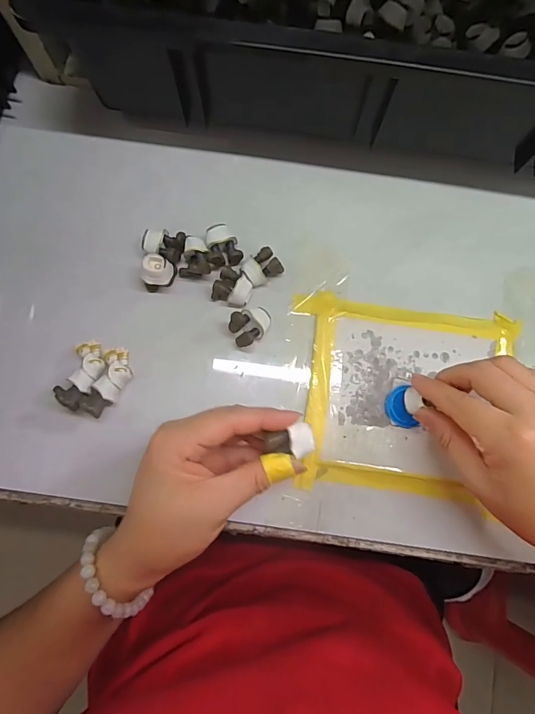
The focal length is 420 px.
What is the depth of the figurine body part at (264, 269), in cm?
32.0
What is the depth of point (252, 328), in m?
0.300
